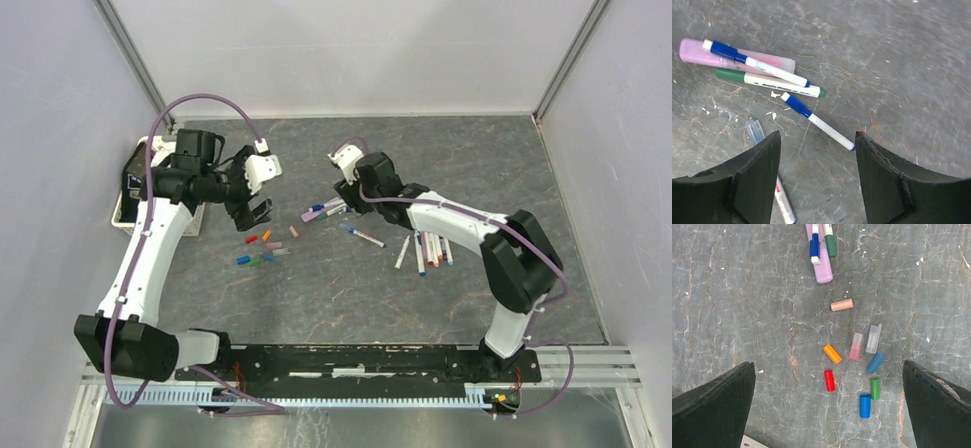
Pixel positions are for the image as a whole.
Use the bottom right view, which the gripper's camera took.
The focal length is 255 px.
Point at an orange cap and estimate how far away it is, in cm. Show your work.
Position in the image: (832, 353)
Endpoints: (825, 345), (839, 362)
Size in pixels = √((839 − 825)² + (362 − 345)²) = 22 px
Physical size ≈ 3.2 cm
Depth = focal length × physical size / size in pixels = 255 × 3.2 / 22 = 37.1 cm
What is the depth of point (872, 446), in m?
0.375
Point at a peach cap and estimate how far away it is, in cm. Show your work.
Position in the image: (842, 304)
Endpoints: (830, 307), (852, 303)
Size in pixels = √((852 − 830)² + (307 − 303)²) = 22 px
Physical size ≈ 3.2 cm
Depth = focal length × physical size / size in pixels = 255 × 3.2 / 22 = 37.1 cm
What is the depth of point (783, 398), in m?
0.400
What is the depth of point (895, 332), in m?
0.358
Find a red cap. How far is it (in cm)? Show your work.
Position in the image: (830, 380)
Endpoints: (828, 370), (831, 391)
Size in pixels = √((831 − 828)² + (391 − 370)²) = 21 px
Physical size ≈ 3.1 cm
Depth = focal length × physical size / size in pixels = 255 × 3.1 / 21 = 37.6 cm
